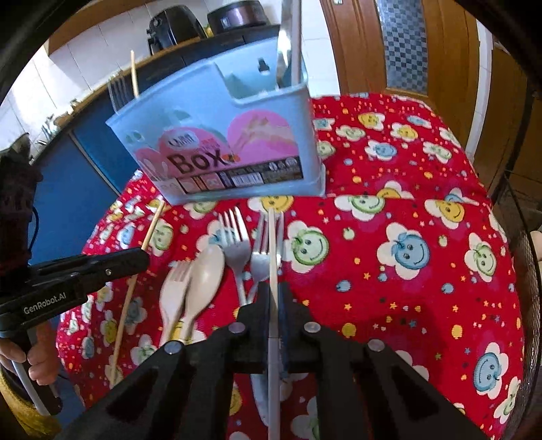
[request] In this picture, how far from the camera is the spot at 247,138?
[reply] 5.5 inches
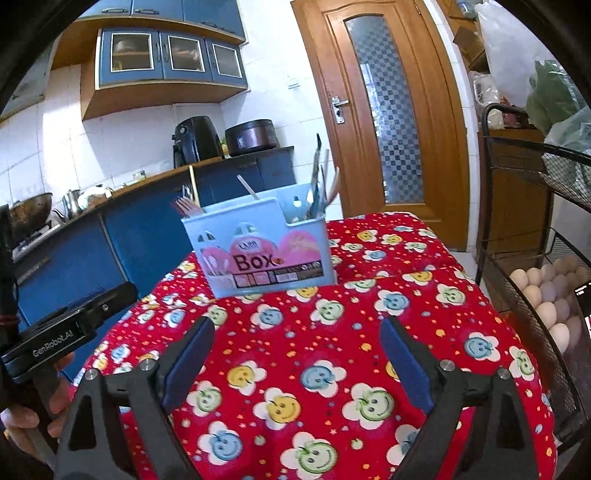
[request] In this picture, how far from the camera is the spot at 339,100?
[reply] 43.9 inches
